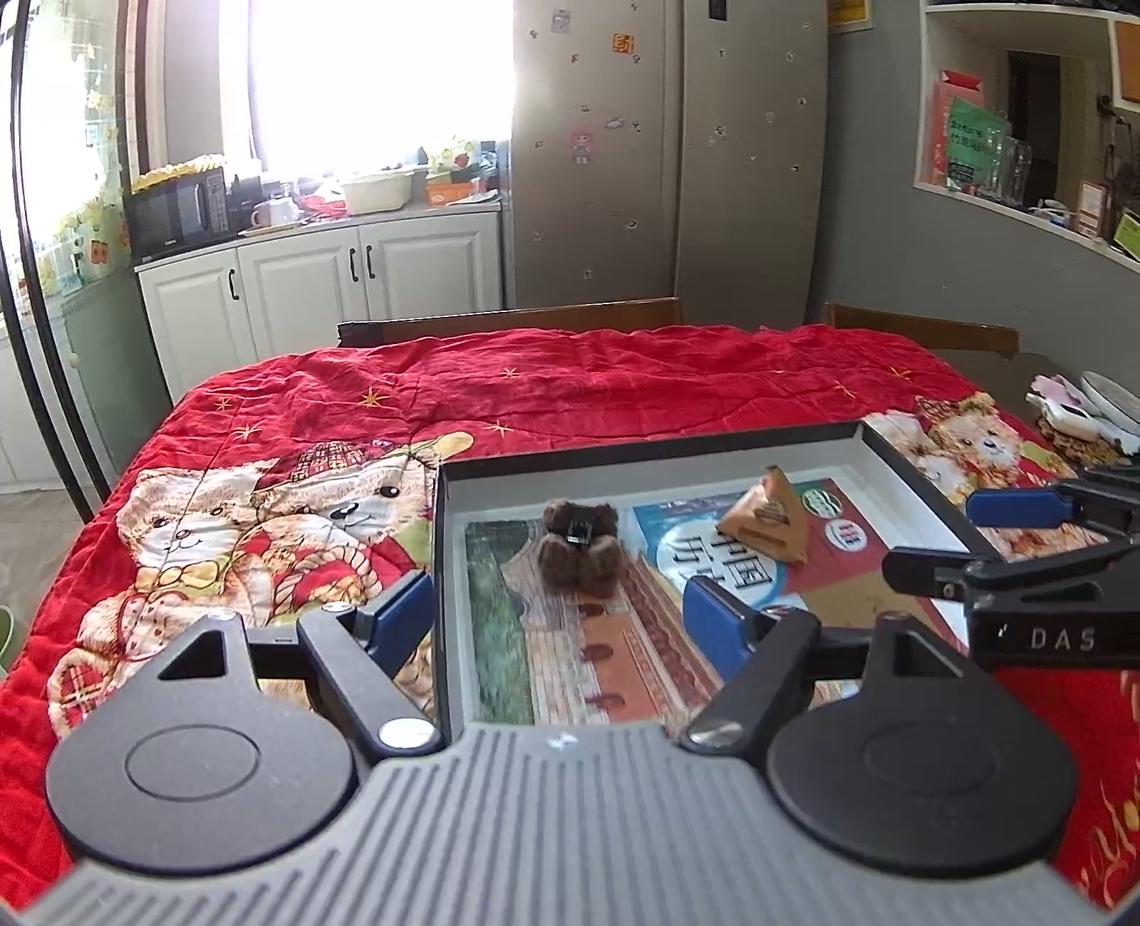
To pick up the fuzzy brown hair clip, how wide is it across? ~4.1 centimetres
